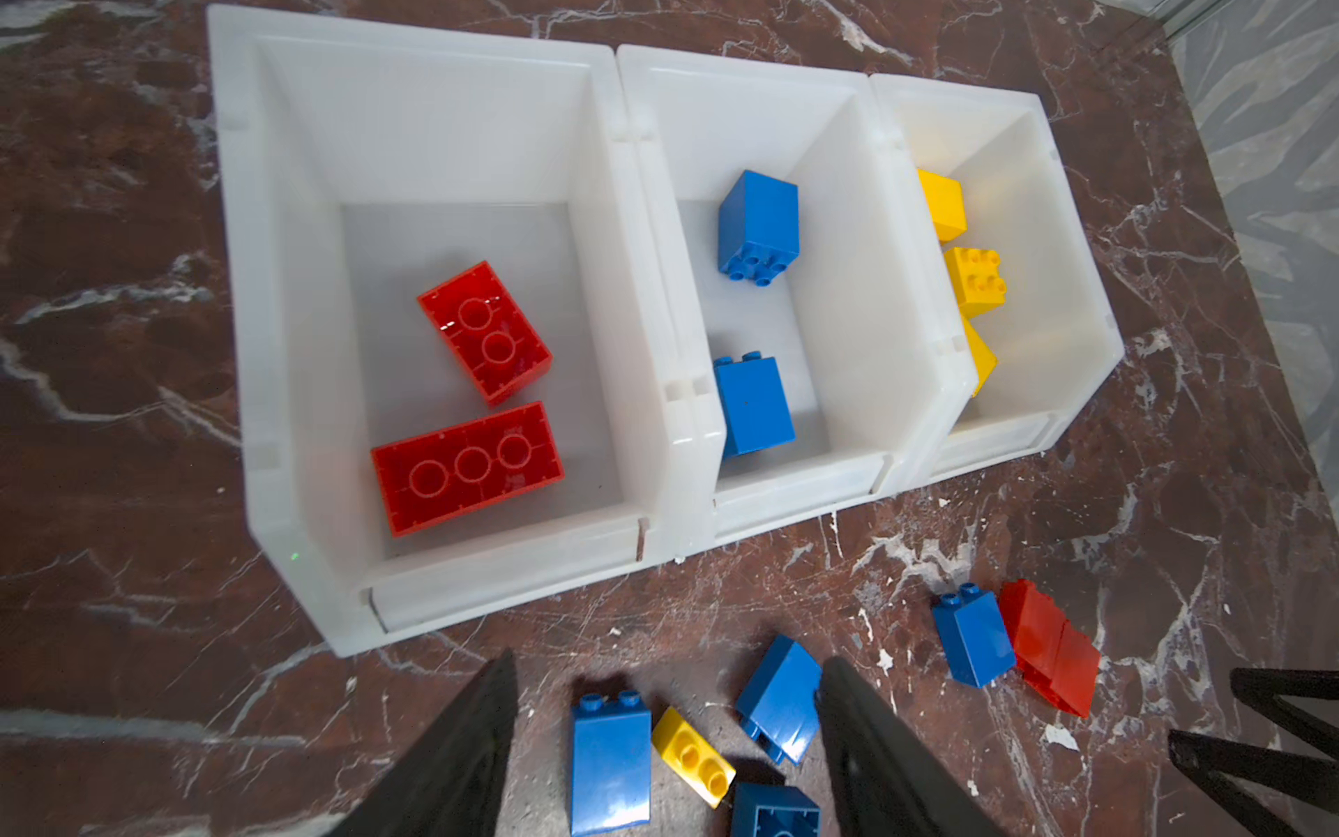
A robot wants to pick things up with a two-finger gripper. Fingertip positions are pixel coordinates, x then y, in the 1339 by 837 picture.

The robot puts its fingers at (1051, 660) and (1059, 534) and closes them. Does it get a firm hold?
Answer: No

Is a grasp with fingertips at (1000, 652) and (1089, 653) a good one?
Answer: No

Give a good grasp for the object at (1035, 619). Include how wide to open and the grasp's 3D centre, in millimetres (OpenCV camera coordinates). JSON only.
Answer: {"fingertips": [[1007, 686], [1013, 560]], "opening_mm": 67, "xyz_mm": [204, 113, 277]}

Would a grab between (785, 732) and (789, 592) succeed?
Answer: No

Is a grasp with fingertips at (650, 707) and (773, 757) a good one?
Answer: No

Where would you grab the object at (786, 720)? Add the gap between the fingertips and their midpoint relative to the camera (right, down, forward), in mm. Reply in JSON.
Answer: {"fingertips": [[727, 688], [812, 716]], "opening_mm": 48, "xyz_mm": [50, 127, 222]}

